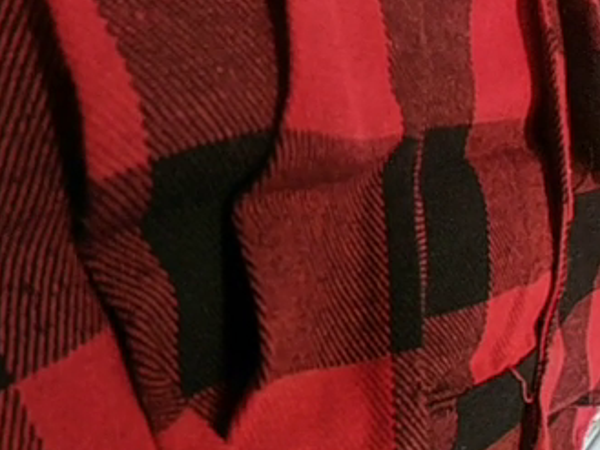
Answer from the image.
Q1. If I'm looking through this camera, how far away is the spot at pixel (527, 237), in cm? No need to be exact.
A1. It's roughly 13 centimetres from the lens.

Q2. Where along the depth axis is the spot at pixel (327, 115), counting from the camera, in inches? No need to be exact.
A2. It's roughly 3 inches from the lens.

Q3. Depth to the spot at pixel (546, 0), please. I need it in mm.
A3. Approximately 125 millimetres.

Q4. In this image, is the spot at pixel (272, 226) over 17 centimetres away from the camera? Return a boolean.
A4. False

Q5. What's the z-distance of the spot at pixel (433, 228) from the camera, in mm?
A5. Roughly 110 millimetres.

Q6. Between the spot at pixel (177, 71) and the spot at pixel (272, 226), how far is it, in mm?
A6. 28 millimetres or so.

